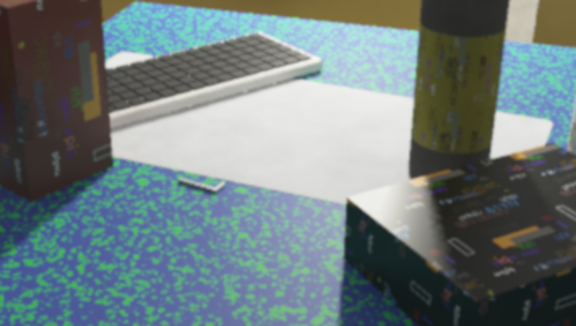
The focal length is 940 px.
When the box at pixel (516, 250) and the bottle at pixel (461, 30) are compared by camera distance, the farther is the bottle.
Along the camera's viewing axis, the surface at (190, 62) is 111.2 cm out.
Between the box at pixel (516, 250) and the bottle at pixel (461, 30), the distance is 21.7 cm.
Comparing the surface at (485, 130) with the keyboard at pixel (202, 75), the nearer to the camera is the surface at (485, 130).
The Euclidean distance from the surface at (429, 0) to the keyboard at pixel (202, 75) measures 34.6 cm.
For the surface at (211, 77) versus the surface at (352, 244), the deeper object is the surface at (211, 77).
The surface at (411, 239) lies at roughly 68.6 cm from the camera.
